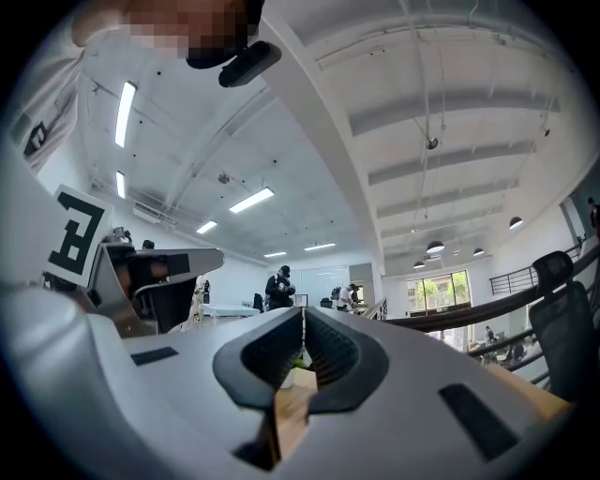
Which of the two, the spot at (179, 269) or the spot at (331, 143), is further from the camera? the spot at (331, 143)
Guess how far the spot at (390, 307) is from the lens. 5.80 metres
In this picture, how far from the camera is the spot at (215, 178)? 2.99 metres
please estimate depth for the spot at (297, 210) 4.29 metres
How much further away from here is the spot at (296, 260) than the spot at (328, 209)? 2.04 metres
Could you tell me how far apart the spot at (331, 143) and the spot at (296, 260) really are? 5.60 metres
